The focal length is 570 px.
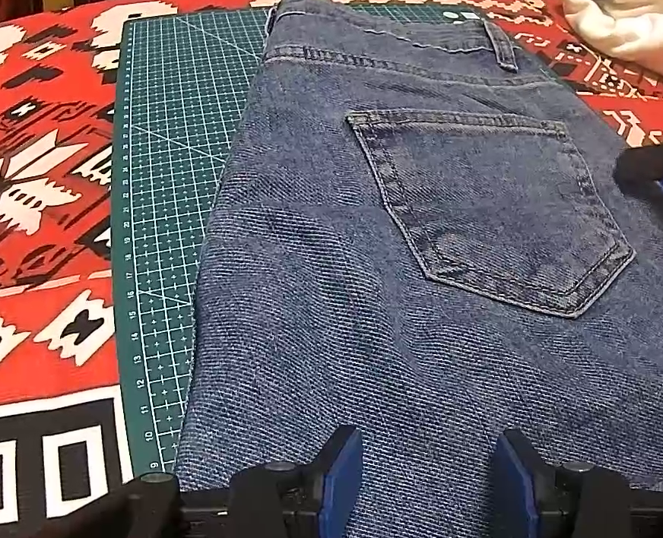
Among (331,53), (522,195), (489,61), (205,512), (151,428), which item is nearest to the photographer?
(205,512)

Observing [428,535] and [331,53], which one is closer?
[428,535]

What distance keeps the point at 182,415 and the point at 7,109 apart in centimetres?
24.8

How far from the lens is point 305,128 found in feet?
0.803

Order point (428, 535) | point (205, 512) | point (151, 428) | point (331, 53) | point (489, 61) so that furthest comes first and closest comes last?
1. point (489, 61)
2. point (331, 53)
3. point (151, 428)
4. point (428, 535)
5. point (205, 512)

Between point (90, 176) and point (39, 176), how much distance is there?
0.030 meters

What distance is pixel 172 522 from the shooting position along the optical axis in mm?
87

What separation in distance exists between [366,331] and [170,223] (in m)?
0.103

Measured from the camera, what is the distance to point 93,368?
188 millimetres

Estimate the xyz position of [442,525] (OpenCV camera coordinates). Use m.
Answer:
(0.030, 0.074, 0.148)

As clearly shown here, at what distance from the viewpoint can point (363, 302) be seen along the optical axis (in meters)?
0.195

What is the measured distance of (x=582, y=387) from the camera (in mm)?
178

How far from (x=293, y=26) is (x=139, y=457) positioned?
0.227 metres

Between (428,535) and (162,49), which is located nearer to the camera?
(428,535)

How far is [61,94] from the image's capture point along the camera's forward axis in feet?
1.027

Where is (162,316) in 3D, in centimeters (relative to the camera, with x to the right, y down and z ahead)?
(-6.3, 1.7, 20.3)

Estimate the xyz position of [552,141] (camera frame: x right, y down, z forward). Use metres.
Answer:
(0.111, -0.067, 0.270)

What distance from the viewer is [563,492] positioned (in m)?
0.095

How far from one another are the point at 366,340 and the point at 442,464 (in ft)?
0.158

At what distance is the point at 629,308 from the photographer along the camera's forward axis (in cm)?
20.4

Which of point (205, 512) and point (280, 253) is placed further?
point (280, 253)

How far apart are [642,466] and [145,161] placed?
0.827ft

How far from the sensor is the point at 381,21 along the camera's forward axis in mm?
329
